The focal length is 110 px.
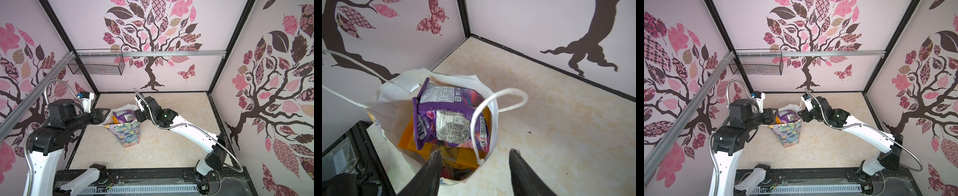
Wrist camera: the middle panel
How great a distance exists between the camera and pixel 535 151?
1.127ft

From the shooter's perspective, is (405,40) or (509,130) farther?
(405,40)

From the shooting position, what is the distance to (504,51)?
0.585 m

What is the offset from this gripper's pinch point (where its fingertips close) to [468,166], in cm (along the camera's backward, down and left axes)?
(-10.5, 7.5, 0.9)

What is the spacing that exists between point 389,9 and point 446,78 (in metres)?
0.420

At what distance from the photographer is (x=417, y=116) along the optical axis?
7.30 inches

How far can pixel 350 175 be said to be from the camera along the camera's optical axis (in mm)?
278

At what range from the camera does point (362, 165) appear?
0.395 m

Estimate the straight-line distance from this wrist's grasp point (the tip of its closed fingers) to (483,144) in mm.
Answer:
111

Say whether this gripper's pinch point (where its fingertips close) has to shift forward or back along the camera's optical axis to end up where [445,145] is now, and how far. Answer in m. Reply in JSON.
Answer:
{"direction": "forward", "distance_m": 0.102}

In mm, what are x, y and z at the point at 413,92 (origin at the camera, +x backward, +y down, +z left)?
(-265, 0, 147)

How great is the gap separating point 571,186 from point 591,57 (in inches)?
16.30

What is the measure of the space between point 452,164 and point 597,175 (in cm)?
39.0

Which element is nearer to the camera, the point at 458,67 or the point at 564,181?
the point at 564,181

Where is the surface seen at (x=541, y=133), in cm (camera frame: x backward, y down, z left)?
(-36.6, 12.6, -22.3)

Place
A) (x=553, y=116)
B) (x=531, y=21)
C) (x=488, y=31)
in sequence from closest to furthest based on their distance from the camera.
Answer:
(x=553, y=116) < (x=531, y=21) < (x=488, y=31)

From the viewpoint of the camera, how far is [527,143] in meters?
0.358

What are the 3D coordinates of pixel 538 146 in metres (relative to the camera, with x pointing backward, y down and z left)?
(-0.348, 0.159, -0.202)

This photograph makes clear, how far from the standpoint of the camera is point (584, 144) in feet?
1.091

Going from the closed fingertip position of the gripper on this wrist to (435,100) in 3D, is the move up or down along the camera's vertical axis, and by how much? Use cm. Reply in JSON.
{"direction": "up", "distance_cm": 3.7}

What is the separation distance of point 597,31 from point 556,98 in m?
0.231

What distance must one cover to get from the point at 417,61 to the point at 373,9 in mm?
239

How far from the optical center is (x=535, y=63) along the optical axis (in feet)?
1.694

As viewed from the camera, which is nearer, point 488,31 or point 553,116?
point 553,116

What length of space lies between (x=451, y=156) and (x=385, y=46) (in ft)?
1.663

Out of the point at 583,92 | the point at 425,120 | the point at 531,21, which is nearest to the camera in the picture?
the point at 425,120

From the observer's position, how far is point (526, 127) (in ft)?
1.253
